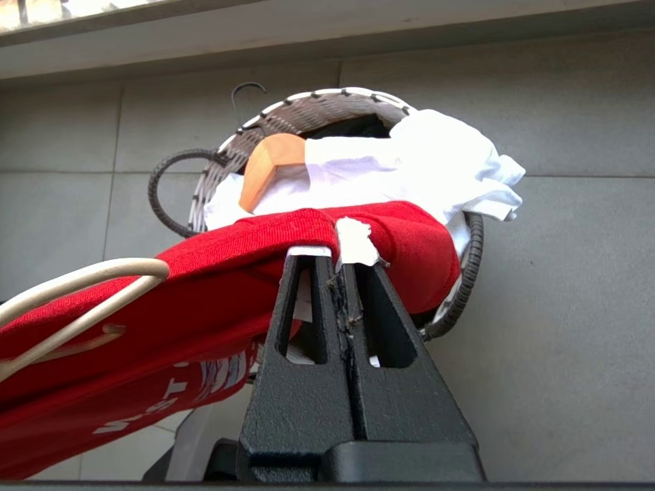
- Of the spot at pixel (138, 153) and the spot at pixel (640, 56), which is a longer way from the camera?
- The spot at pixel (138, 153)
- Estimate, in the real 3D scene, the distance from the spot at pixel (640, 56) to the spot at pixel (633, 275).
- About 34.4 cm
- Which has more distance from the camera: the spot at pixel (108, 69) or the spot at pixel (555, 403)?
- The spot at pixel (108, 69)
- Can you tell how far the spot at pixel (633, 275) is from the camera?
- About 71.4 cm
